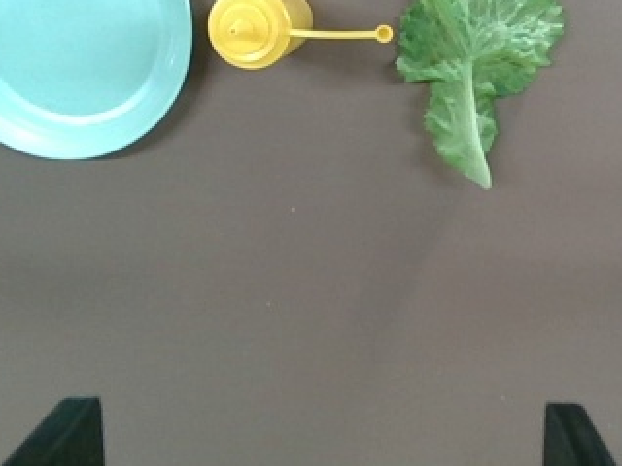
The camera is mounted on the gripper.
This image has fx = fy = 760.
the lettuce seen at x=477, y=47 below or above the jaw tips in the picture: above
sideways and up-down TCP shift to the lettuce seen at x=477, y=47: 85 mm to the right, 87 mm up
